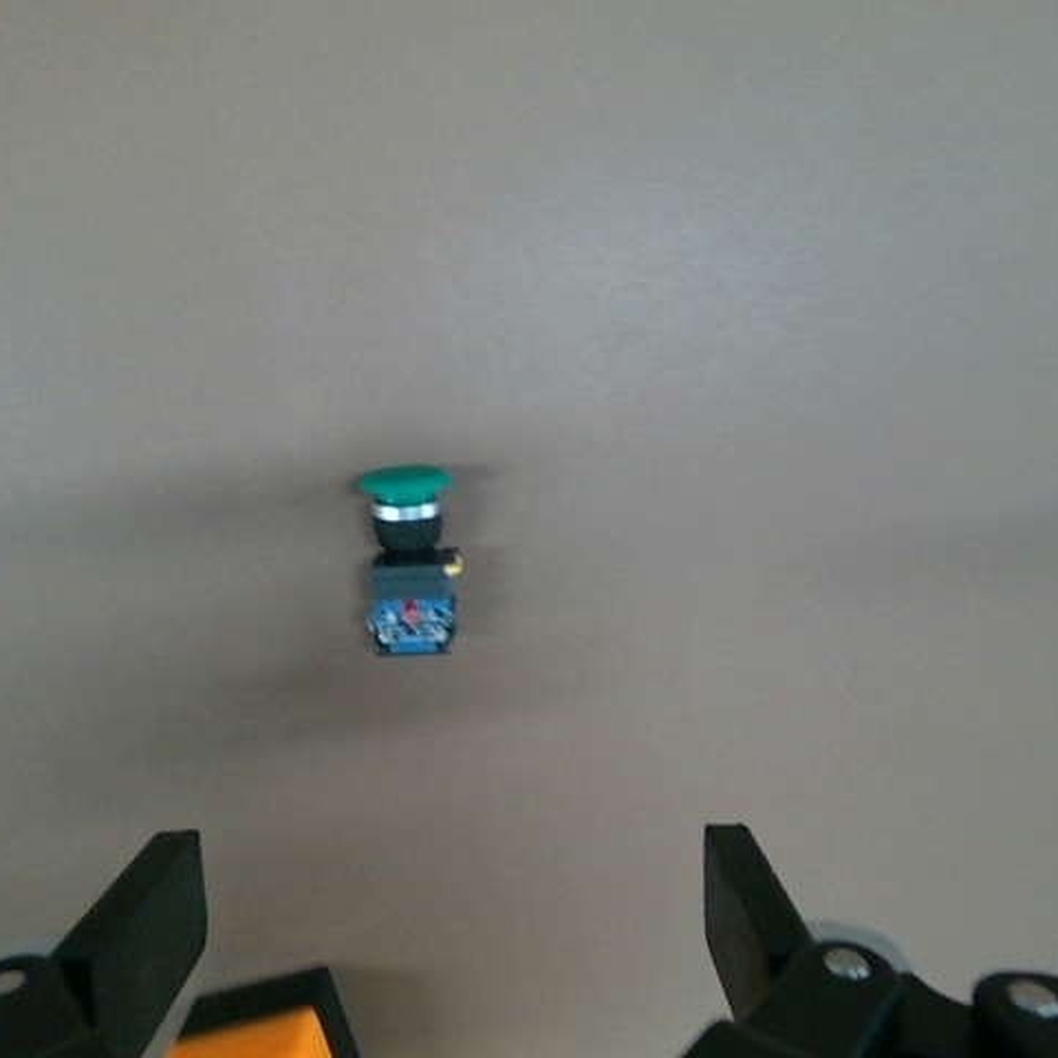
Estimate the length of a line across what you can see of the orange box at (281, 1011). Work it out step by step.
Real size ≈ 7.4 cm
Edges: (190, 1011), (342, 1011)
Size in the image = 342 - 190 = 152 px
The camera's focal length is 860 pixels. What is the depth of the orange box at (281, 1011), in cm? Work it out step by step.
Depth = focal length * real size / size in the image = 860 * 7.4 / 152 = 41.9 cm
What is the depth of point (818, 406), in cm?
37.3
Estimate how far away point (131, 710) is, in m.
0.394
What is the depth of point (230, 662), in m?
0.390
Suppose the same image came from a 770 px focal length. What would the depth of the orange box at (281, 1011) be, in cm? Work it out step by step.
Depth = focal length * real size / size in the image = 770 * 7.4 / 152 = 37.5 cm
